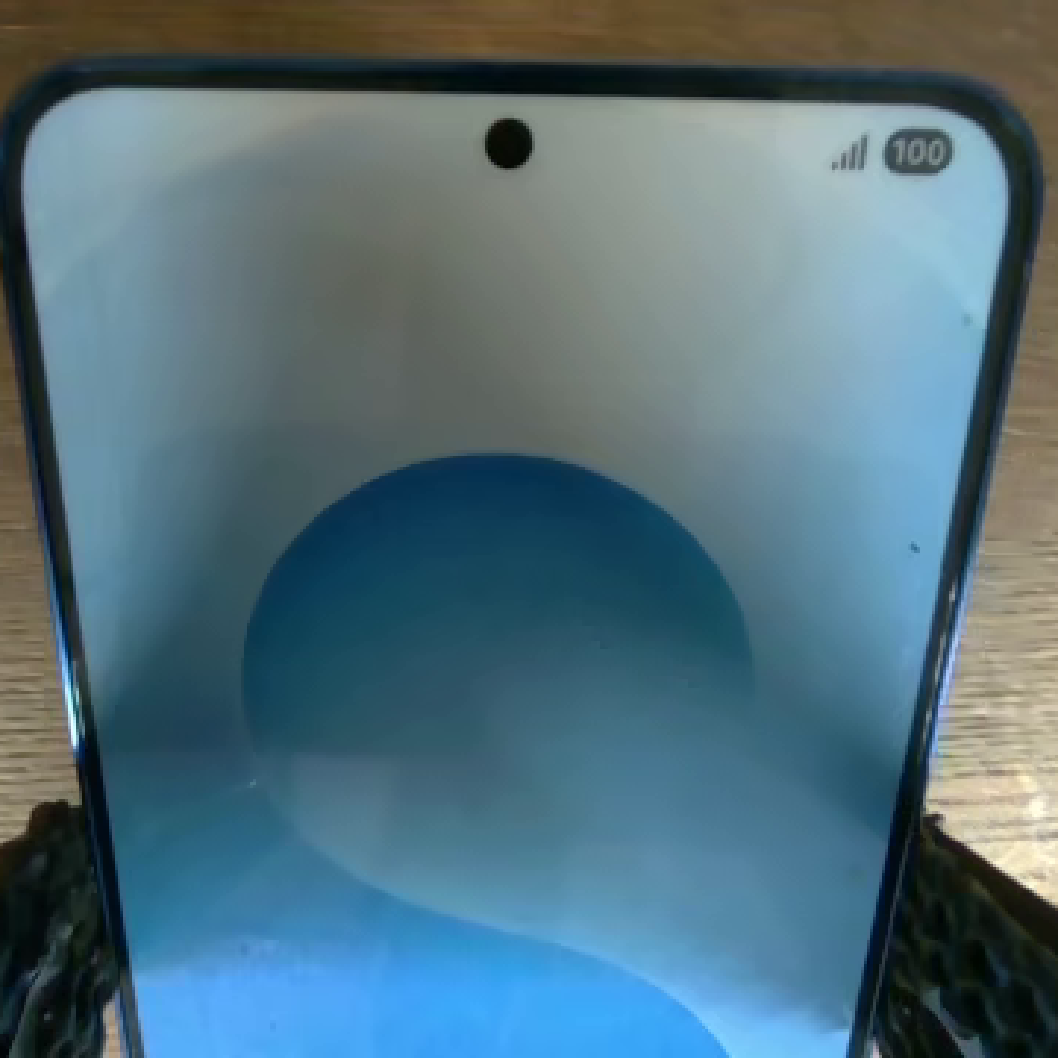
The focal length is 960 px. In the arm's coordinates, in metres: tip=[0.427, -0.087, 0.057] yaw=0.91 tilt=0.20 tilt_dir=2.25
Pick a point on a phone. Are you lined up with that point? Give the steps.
Phone: pixel (509, 342)
Spot straight below the gripper: (506, 868)
Error right in the picture ≈ -0.001 m
Error up in the picture ≈ 0.051 m
Picture right, in the arm's axes = (cos(yaw), sin(yaw)) = (cos(0.91), sin(0.91)) = (0.614, 0.790)
Picture up, in the arm's axes = (-sin(yaw), cos(yaw)) = (-0.790, 0.614)
Move = error right × picture right + error up × picture up = -0.001 × (0.614, 0.790) + 0.051 × (-0.790, 0.614) = (-0.041, 0.031) m
Goal = tip + move = (0.427, -0.087) + (-0.041, 0.031) = (0.386, -0.056) m
Length of the move = √((-0.041)² + 0.031²) = 0.051 m
Lined up (within 0.02 m)? 0.051 ≥ 0.02, so no
